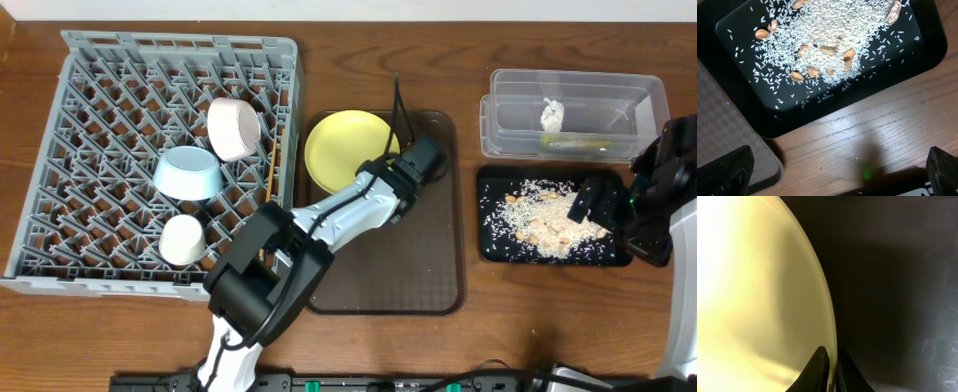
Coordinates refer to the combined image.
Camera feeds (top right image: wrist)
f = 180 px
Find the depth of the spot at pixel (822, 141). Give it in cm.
That's 30.0 centimeters.
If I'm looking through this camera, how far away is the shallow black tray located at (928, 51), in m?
The shallow black tray located at (928, 51) sits about 0.215 meters away.
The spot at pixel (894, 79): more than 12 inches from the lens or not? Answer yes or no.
No.
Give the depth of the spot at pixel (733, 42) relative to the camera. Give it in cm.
Depth: 25.7 centimeters.
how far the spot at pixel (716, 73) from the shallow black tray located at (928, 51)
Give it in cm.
Approximately 27.6 centimeters.
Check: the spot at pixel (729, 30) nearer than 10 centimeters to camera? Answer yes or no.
No.
